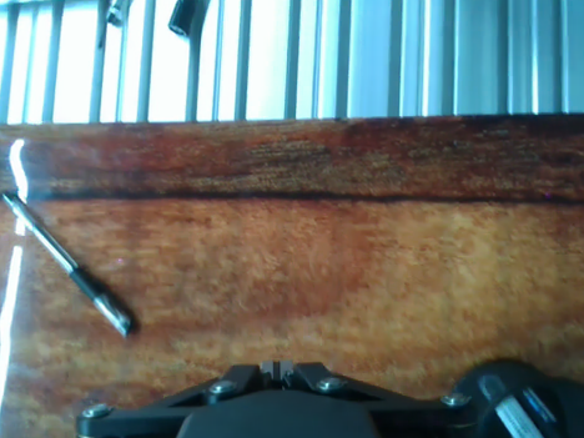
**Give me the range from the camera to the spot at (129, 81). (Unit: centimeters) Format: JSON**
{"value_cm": 45.6}

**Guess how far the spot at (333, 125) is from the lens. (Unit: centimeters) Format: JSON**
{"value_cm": 43.2}

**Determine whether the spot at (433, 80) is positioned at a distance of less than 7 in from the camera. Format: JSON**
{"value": false}

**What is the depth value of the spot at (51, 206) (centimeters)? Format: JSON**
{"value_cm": 44.9}

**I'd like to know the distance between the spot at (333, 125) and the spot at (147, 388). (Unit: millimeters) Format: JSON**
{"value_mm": 244}

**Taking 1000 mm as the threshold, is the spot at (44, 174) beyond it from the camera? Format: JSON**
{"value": false}

